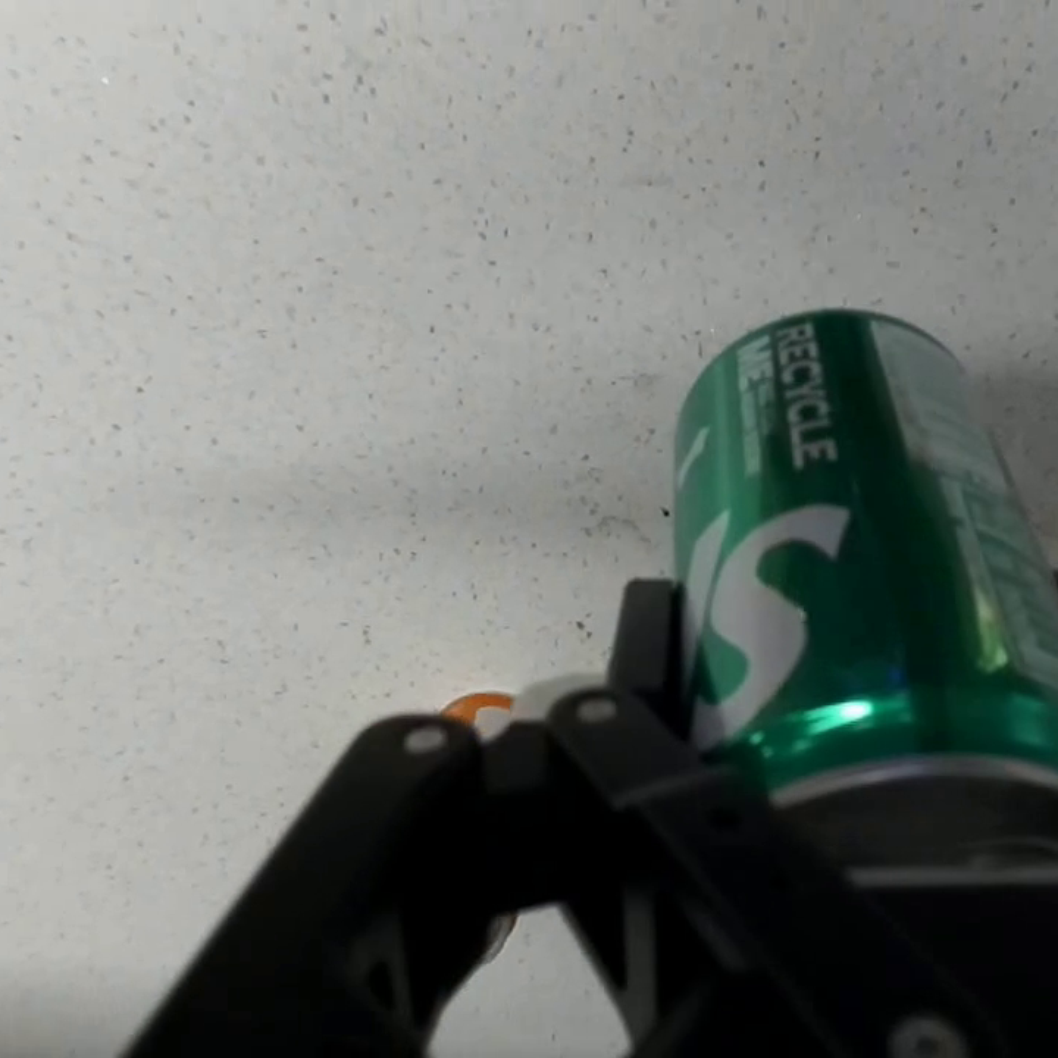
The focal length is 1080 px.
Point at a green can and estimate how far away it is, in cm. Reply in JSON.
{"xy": [882, 659], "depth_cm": 12.1}
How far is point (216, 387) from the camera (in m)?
0.41
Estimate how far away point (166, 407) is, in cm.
41.1
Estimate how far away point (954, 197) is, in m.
0.36
